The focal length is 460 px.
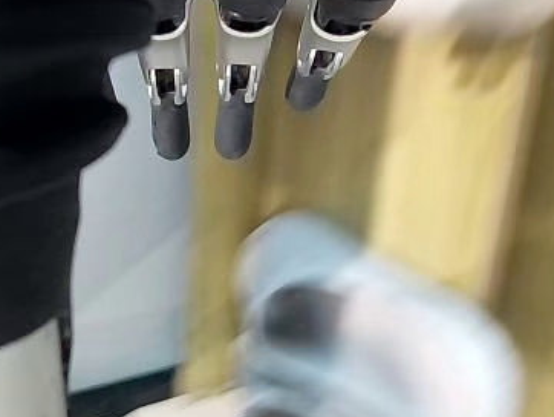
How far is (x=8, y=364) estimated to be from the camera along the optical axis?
5.6 centimetres

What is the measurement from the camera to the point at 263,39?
142mm

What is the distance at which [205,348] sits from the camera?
0.461 metres

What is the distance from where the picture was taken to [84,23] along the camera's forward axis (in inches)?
1.81

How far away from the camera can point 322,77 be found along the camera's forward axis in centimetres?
15.1

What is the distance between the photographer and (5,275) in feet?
0.168

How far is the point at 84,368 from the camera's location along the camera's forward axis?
42.6 cm

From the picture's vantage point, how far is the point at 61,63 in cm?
4.7

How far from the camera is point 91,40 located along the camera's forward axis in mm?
48
